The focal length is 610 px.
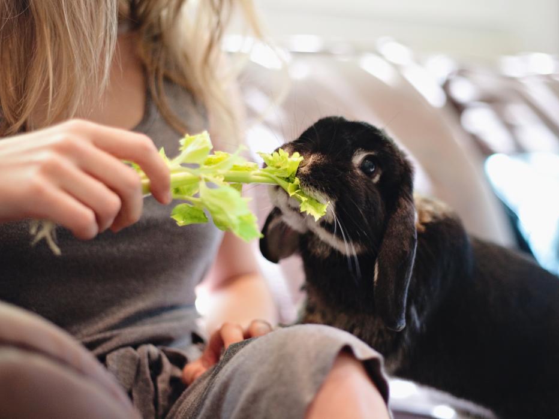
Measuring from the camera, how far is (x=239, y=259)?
118 centimetres

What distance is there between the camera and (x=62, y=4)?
83cm

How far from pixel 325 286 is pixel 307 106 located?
66 cm

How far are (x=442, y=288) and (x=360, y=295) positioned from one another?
14 cm

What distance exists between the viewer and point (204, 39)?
3.83 feet

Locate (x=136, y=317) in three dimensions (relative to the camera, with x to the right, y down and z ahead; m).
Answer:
(-0.22, 0.17, 0.94)

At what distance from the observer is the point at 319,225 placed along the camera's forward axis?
80 centimetres

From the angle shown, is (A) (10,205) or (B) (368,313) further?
(B) (368,313)

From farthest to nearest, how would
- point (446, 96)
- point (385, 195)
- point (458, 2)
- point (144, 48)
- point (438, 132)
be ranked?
point (458, 2)
point (446, 96)
point (438, 132)
point (144, 48)
point (385, 195)

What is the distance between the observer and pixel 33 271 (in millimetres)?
863

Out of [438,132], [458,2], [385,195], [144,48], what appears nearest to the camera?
[385,195]

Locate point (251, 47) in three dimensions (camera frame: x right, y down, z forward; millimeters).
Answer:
(-55, -321, 1205)

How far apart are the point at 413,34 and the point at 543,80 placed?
574 millimetres

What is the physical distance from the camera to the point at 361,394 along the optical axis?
55cm

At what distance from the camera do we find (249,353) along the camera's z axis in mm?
613

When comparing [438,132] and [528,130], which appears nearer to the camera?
[438,132]

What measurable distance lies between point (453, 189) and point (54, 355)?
57.4 inches

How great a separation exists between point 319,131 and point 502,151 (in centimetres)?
150

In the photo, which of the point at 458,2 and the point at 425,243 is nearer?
the point at 425,243

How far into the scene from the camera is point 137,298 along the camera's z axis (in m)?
0.95

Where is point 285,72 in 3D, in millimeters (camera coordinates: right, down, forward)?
(12, -273, 1218)

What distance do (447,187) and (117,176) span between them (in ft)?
4.36

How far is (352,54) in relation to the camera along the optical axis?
2.00 meters
